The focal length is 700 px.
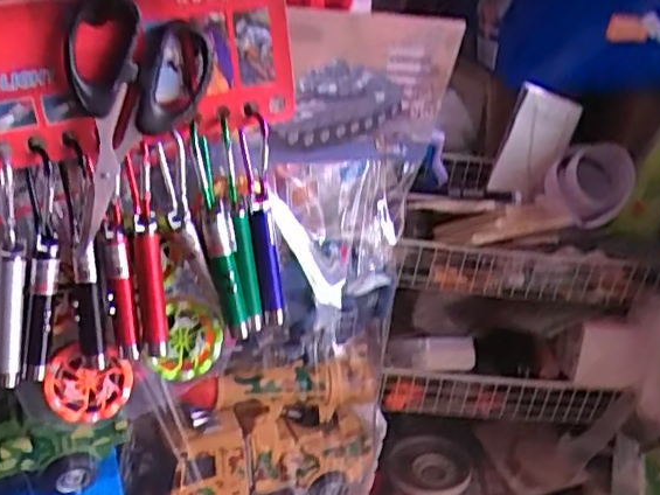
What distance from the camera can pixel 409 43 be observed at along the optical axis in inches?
15.08

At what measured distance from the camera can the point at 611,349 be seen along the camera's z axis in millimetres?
599

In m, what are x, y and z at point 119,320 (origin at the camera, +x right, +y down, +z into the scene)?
(-0.103, 0.036, 0.344)

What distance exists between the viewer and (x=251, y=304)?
36.5cm

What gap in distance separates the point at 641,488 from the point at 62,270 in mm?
507

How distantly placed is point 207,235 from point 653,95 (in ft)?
1.527

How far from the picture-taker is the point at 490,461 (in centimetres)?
67.1

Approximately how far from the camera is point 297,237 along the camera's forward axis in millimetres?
483

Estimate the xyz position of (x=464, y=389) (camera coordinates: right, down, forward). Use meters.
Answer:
(0.117, 0.124, 0.612)

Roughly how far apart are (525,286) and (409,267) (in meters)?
0.106

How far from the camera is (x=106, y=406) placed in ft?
1.168

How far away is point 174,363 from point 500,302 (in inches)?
13.53

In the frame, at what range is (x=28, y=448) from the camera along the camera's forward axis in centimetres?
39.1

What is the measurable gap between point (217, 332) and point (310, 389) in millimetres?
130

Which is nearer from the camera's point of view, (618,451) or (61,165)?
(61,165)

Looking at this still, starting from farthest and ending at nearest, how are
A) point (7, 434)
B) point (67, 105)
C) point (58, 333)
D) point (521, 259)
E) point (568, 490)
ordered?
point (568, 490) → point (521, 259) → point (7, 434) → point (58, 333) → point (67, 105)

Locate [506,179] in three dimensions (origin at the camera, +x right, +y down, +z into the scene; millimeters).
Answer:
(160, -62, 633)

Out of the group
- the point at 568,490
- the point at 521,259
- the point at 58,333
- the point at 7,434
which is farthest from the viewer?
the point at 568,490

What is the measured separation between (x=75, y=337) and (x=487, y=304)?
1.259 feet

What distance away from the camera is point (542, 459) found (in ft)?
2.188

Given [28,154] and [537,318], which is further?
[537,318]

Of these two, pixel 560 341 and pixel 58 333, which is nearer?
pixel 58 333

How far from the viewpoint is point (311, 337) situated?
0.414 metres
